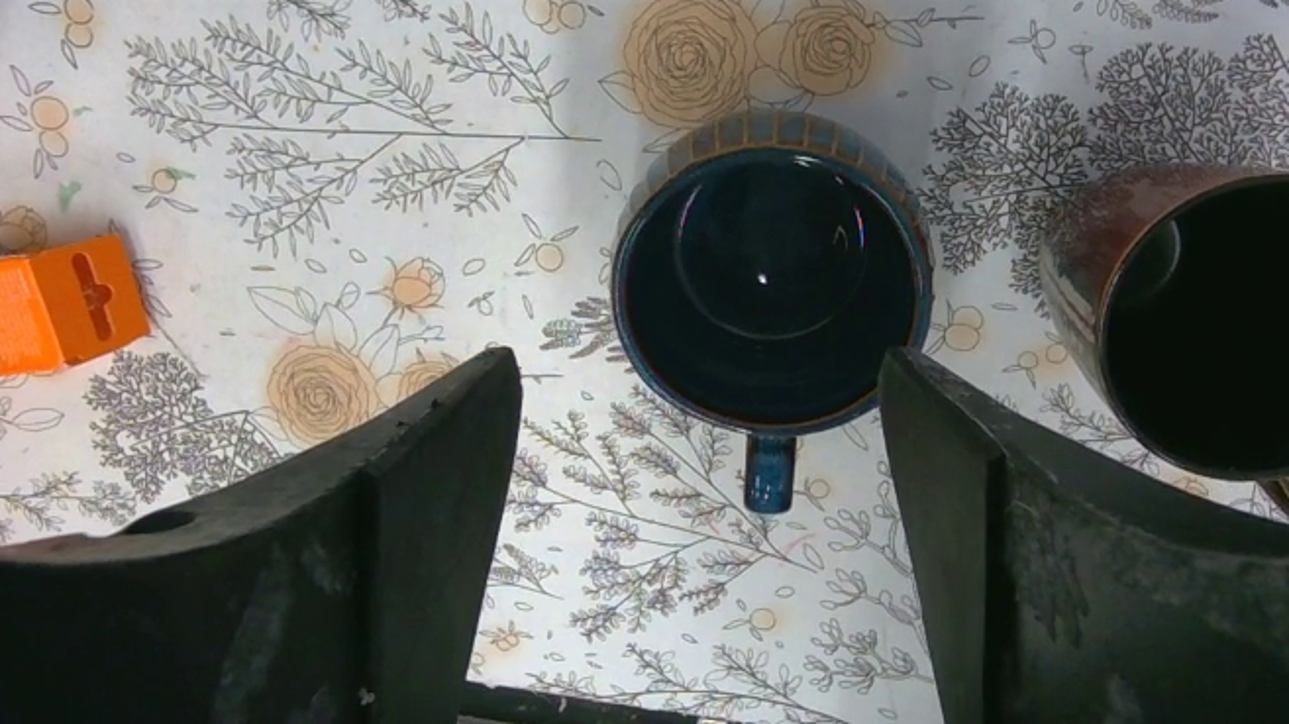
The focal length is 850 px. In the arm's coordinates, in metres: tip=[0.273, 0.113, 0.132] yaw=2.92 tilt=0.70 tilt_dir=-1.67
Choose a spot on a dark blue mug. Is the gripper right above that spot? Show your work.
Dark blue mug: pixel (770, 273)
Going straight down, the gripper lands at: (741, 251)
Error right in the picture ≈ 0.009 m
Error up in the picture ≈ -0.007 m
Picture right, in the arm's axes = (cos(yaw), sin(yaw)) = (cos(2.92), sin(2.92)) = (-0.976, 0.220)
Picture up, in the arm's axes = (-sin(yaw), cos(yaw)) = (-0.220, -0.976)
Move = error right × picture right + error up × picture up = 0.009 × (-0.976, 0.220) + (-0.007) × (-0.220, -0.976) = (-0.007, 0.009) m
New position = tip + move = (0.273, 0.113) + (-0.007, 0.009) = (0.266, 0.122) m
Length of the move = √((-0.007)² + 0.009²) = 0.011 m
Lined up (within 0.02 m)? 0.011 < 0.02, so yes
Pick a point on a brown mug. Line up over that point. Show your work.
Brown mug: pixel (1256, 322)
Going straight down, the gripper lands at: (741, 251)
Error right in the picture ≈ 0.136 m
Error up in the picture ≈ -0.011 m
Picture right, in the arm's axes = (cos(yaw), sin(yaw)) = (cos(2.92), sin(2.92)) = (-0.976, 0.220)
Picture up, in the arm's axes = (-sin(yaw), cos(yaw)) = (-0.220, -0.976)
Move = error right × picture right + error up × picture up = 0.136 × (-0.976, 0.220) + (-0.011) × (-0.220, -0.976) = (-0.130, 0.041) m
New position = tip + move = (0.273, 0.113) + (-0.130, 0.041) = (0.143, 0.154) m
Length of the move = √((-0.130)² + 0.041²) = 0.136 m
Lined up before moving (within 0.02 m)? 0.136 ≥ 0.02, so no
